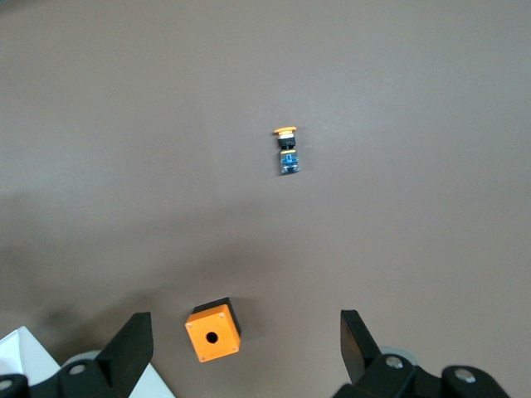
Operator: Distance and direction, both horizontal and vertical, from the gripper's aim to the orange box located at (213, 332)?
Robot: left by 8 centimetres / down by 21 centimetres
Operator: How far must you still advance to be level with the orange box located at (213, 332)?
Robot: 37 centimetres
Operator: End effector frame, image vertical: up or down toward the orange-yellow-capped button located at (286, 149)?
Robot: up
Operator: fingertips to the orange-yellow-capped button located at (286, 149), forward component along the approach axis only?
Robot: 40 centimetres
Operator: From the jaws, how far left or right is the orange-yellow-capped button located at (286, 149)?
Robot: right by 5 centimetres
